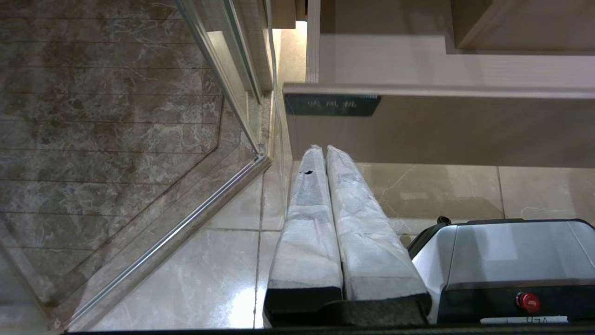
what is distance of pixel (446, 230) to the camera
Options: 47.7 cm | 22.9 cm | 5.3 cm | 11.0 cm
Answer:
47.7 cm
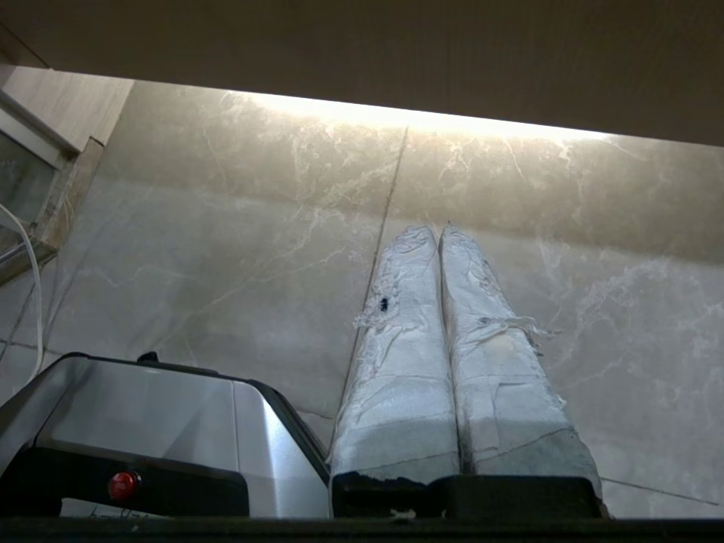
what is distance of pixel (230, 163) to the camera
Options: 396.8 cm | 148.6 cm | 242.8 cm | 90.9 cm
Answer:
90.9 cm
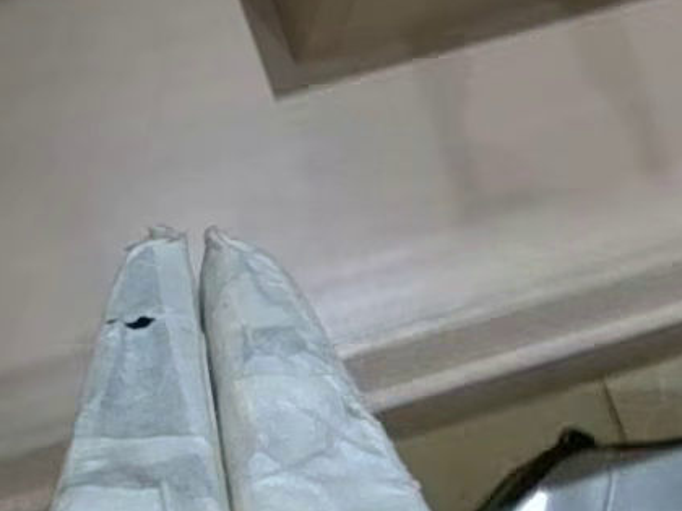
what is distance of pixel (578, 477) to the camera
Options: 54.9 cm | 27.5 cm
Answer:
54.9 cm
